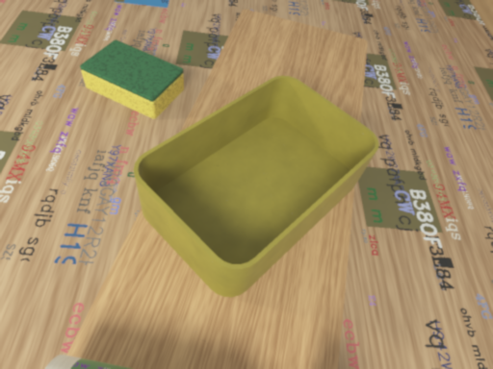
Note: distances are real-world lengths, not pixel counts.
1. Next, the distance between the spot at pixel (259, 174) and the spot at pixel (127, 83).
19 cm.
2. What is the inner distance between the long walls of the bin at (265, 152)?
14 cm.
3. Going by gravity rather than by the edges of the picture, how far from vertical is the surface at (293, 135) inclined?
90 deg.
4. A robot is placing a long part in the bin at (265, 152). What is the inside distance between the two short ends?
22 cm.
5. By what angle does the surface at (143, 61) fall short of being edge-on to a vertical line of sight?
90 deg.
